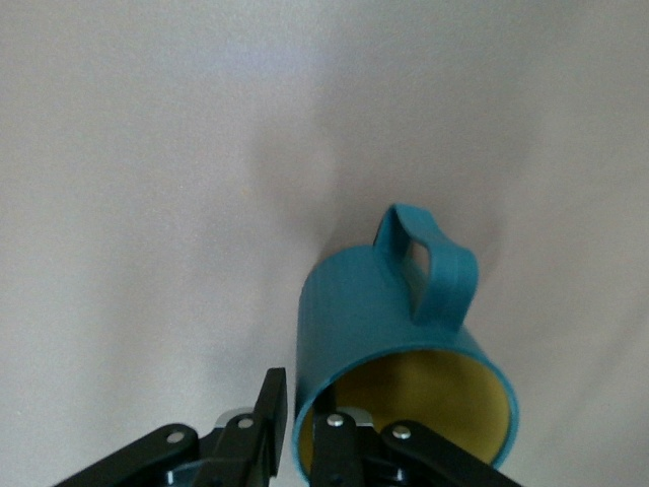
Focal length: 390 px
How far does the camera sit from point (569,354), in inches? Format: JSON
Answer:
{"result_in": 9.1}
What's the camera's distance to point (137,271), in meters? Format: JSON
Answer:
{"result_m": 0.202}
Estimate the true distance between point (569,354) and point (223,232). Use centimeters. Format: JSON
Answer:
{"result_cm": 21.2}
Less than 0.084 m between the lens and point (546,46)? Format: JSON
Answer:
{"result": false}
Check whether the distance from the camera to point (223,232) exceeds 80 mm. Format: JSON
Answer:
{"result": true}
